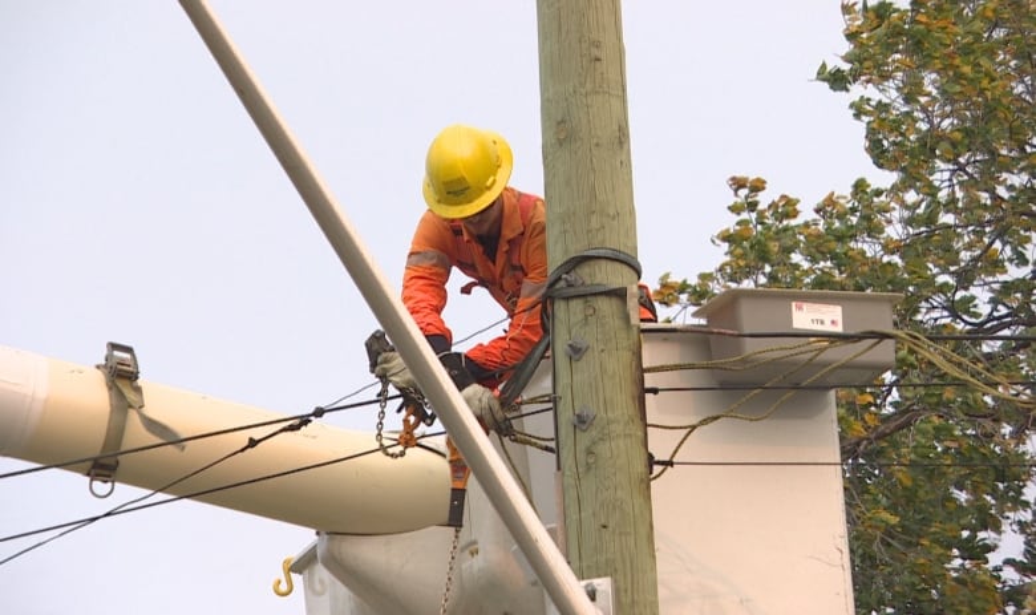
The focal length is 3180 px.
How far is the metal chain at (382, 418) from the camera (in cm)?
1278.4
